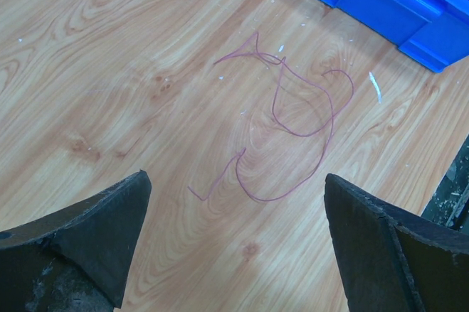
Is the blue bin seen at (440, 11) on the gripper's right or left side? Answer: right
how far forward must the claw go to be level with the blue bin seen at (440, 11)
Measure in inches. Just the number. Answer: 7
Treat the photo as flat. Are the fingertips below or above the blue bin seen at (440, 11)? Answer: below
